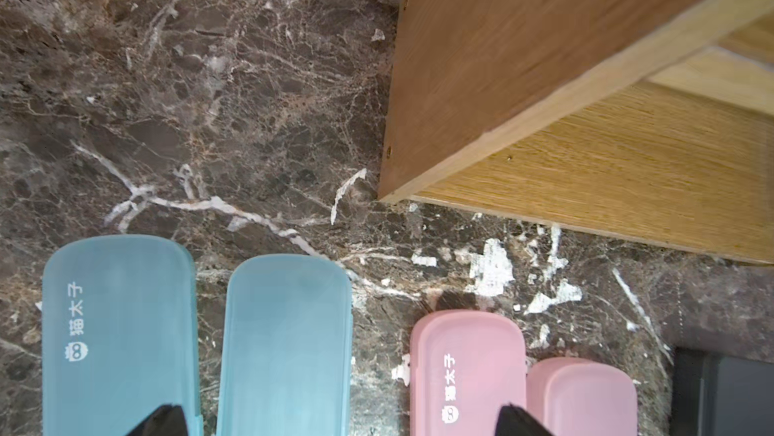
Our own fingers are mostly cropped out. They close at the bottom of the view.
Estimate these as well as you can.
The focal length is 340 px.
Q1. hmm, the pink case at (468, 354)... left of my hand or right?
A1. right

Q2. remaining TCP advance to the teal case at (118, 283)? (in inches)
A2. 3.5in

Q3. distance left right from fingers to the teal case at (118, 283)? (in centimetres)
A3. 12.0cm to the left

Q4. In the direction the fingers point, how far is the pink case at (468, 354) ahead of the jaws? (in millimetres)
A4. 95mm

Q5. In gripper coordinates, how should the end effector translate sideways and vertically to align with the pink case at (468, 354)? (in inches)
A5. 3.2in to the right, 2.8in down

